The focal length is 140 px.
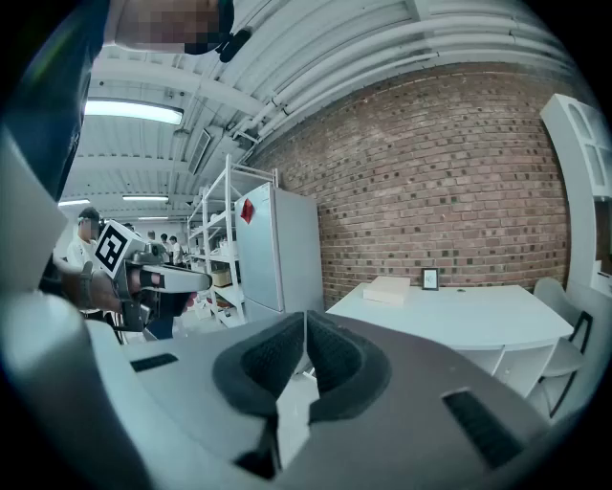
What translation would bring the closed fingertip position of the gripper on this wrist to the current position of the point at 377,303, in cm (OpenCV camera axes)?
(43.1, 28.6, 63.0)

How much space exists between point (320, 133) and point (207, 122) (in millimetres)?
1677

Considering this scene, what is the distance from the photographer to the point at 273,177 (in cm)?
161.0

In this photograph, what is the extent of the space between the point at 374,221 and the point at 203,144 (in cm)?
243.0

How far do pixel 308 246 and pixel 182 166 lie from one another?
10.528 ft

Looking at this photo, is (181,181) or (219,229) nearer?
(219,229)

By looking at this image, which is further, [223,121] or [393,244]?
[223,121]

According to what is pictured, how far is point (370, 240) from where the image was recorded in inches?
42.33

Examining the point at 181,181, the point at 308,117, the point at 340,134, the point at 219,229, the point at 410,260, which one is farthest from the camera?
the point at 181,181

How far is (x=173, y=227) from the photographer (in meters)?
3.996

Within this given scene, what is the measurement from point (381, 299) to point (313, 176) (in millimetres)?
1226

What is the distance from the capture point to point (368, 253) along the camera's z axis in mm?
1090

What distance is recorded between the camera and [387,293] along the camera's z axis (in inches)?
28.51

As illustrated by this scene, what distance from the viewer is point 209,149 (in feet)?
5.867

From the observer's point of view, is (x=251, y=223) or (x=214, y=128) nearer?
(x=251, y=223)

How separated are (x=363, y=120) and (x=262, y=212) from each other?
3.897 feet

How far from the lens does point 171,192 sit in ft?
11.183

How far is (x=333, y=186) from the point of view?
1.244 meters

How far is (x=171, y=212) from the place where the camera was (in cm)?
371.0

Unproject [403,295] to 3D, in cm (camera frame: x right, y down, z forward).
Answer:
(53.8, 27.4, 66.2)

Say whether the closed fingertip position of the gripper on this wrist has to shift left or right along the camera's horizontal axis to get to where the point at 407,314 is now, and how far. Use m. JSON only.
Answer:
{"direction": "right", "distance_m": 0.521}

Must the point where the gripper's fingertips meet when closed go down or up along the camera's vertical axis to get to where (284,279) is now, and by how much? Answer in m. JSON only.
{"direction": "down", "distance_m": 0.186}

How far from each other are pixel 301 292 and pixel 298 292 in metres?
0.035

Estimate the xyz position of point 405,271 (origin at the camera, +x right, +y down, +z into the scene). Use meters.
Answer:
(0.750, 0.197, 0.912)

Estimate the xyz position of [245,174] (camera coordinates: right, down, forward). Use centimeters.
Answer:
(-59.1, -71.8, 135.5)

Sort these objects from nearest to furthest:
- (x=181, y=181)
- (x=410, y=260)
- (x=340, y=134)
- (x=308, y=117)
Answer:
(x=410, y=260)
(x=340, y=134)
(x=308, y=117)
(x=181, y=181)

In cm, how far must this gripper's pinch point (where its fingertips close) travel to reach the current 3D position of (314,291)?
116.2
